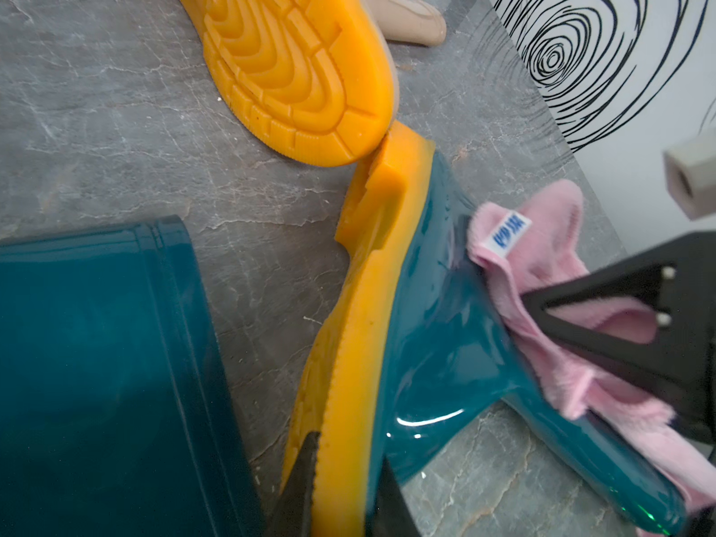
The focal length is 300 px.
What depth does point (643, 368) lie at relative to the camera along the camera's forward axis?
0.119 m

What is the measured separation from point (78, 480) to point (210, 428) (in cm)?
3.9

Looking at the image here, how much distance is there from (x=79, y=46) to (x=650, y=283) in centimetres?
30.0

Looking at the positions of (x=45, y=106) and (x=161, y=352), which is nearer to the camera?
(x=161, y=352)

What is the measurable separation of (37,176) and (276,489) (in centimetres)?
16.5

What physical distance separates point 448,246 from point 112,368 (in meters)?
0.145

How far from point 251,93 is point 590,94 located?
1.770ft

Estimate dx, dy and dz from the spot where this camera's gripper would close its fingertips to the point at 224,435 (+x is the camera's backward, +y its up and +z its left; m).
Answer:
(-0.019, -0.009, 0.047)

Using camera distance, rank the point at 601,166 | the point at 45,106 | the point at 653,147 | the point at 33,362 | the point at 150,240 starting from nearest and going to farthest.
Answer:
1. the point at 33,362
2. the point at 150,240
3. the point at 45,106
4. the point at 653,147
5. the point at 601,166

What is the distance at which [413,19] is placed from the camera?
0.303m

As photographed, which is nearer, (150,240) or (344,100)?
(150,240)

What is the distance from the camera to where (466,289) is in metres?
0.155

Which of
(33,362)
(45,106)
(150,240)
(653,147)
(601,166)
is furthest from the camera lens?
(601,166)

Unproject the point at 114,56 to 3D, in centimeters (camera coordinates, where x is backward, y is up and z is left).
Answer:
(-15.9, 11.0, 13.5)

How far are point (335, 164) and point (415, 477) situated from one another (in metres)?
0.163

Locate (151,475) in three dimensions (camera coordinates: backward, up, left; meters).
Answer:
(-0.098, -0.066, 0.071)

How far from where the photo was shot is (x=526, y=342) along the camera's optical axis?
163mm

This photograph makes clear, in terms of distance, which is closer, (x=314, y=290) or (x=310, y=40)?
(x=310, y=40)

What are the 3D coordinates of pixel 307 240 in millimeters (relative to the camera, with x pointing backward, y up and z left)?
(-180, 16, 31)

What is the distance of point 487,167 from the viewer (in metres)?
0.316

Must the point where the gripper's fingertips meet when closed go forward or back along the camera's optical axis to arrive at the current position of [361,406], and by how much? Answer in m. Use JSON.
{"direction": "back", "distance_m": 0.023}

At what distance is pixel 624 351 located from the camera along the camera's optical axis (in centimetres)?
12.7

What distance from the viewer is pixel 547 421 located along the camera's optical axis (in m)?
0.171

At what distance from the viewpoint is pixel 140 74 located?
16.3 centimetres

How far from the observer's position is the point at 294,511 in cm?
5.9

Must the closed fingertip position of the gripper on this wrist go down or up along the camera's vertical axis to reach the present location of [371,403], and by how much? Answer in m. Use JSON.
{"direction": "up", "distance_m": 0.021}

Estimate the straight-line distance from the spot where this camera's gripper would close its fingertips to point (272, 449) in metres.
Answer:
0.056
